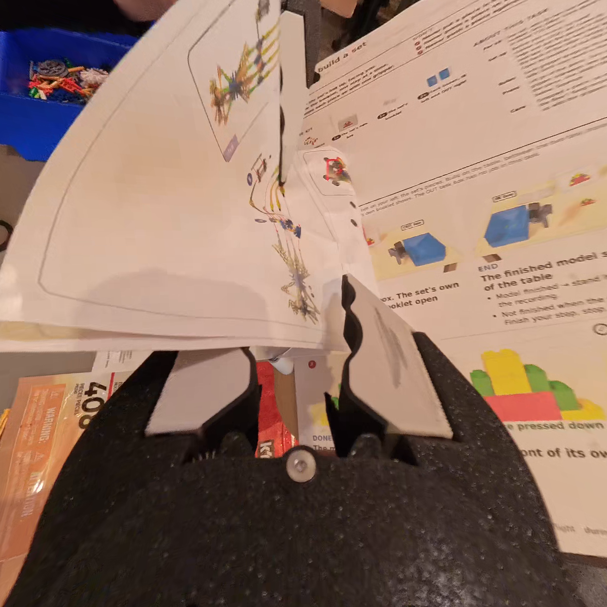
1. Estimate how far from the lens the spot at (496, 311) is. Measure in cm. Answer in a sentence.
In camera coordinates, the spot at (496, 311) has a depth of 16.3 centimeters.
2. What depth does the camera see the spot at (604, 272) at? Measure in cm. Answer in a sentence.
The spot at (604, 272) has a depth from the camera of 14.5 centimeters.
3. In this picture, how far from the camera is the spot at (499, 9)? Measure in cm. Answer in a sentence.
The distance from the camera to the spot at (499, 9) is 21.2 centimeters.
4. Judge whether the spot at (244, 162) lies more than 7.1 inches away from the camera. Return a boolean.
False
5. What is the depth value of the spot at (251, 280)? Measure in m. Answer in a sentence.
The camera sees the spot at (251, 280) at a depth of 0.112 meters.
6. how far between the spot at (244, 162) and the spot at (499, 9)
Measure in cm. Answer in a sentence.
The direct distance between the spot at (244, 162) and the spot at (499, 9) works out to 27.3 centimeters.
